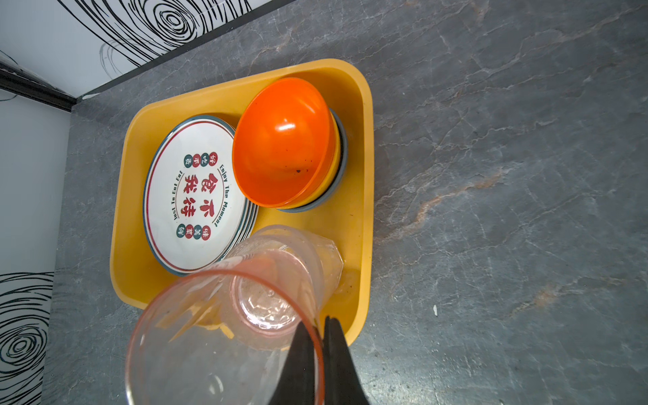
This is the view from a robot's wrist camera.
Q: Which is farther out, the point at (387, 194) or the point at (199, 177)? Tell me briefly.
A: I think the point at (199, 177).
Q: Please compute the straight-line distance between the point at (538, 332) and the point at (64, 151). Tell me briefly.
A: ~95.7 cm
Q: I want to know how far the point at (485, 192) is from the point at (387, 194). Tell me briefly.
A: Around 8.9 cm, point to point.
